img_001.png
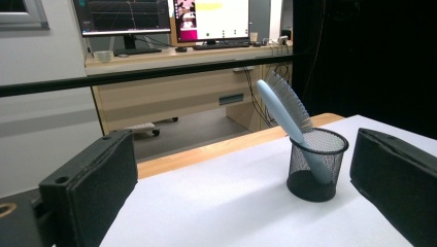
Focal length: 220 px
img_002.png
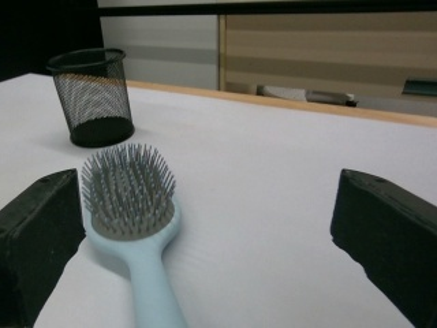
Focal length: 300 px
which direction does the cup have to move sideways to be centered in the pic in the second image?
right

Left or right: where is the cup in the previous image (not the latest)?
right

